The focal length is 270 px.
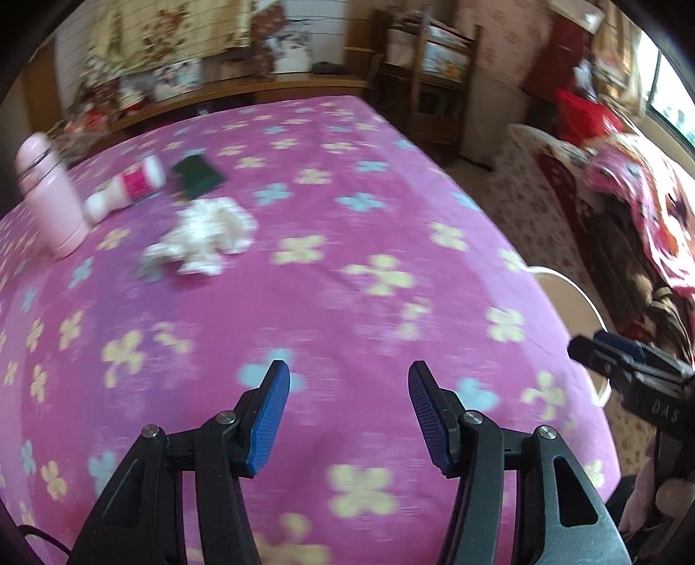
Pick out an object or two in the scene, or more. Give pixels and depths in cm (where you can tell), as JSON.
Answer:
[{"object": "pink flask", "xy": [52, 195]}, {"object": "crumpled white tissue", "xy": [204, 236], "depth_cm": 18.8}, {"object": "pink label", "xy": [128, 188]}, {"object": "dark green packet", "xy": [198, 175], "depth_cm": 25.5}]

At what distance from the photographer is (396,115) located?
44.23 inches

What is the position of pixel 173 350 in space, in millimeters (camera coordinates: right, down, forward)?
(-121, 37, 157)

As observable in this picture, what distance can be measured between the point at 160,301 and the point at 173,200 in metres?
0.151

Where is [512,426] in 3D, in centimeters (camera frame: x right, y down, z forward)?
(11.8, 9.1, 14.7)

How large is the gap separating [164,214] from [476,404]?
34.4 centimetres

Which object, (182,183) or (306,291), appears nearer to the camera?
(306,291)

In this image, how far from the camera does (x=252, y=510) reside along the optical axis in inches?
4.26

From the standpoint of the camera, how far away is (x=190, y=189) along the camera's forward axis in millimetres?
246

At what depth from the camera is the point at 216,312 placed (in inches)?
7.00

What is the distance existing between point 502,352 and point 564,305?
1.191ft

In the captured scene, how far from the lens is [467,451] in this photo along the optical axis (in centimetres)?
6.5

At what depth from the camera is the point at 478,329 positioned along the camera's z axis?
0.192 m

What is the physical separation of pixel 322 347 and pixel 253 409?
0.092m

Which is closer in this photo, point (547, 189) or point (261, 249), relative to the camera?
point (261, 249)

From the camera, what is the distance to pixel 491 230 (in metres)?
0.273

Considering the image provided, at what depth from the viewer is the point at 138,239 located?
0.214 meters

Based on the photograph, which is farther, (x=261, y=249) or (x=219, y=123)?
(x=219, y=123)
